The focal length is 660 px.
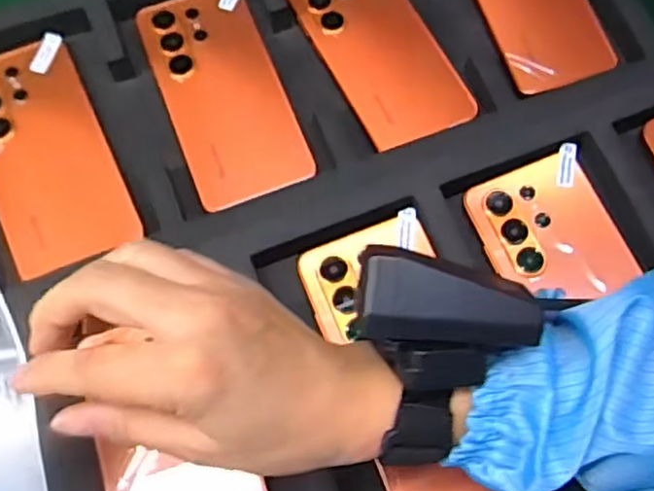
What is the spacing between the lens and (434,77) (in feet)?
1.53

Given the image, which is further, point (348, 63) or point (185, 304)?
point (348, 63)

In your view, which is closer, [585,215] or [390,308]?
[390,308]

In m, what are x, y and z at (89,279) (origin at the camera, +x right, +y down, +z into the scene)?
(-0.083, 0.013, 0.254)

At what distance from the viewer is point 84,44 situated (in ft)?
1.65

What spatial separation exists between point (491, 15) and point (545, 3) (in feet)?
0.13

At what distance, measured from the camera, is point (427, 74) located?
469 millimetres

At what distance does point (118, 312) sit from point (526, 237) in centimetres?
23.7

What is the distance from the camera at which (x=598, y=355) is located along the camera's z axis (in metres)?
0.23

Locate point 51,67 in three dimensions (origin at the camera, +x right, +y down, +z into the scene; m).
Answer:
(-0.183, -0.120, 0.498)

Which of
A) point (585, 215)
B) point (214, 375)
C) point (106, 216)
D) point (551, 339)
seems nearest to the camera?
point (214, 375)

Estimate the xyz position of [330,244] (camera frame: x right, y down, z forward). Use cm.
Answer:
(0.4, 0.0, 39.6)

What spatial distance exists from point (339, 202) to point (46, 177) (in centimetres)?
19.6

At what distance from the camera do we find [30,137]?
47.8 centimetres

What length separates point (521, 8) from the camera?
481 millimetres

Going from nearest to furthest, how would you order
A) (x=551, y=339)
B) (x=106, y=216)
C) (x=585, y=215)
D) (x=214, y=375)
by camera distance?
(x=214, y=375) → (x=551, y=339) → (x=585, y=215) → (x=106, y=216)

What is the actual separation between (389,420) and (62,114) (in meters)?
0.34

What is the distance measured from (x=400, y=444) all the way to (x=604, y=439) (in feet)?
0.26

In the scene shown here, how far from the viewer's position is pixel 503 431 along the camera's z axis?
0.25m

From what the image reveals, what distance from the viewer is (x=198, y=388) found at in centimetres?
23.1

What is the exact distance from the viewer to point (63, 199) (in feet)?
1.50

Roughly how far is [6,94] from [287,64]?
18.7 cm

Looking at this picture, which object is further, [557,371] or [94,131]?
[94,131]
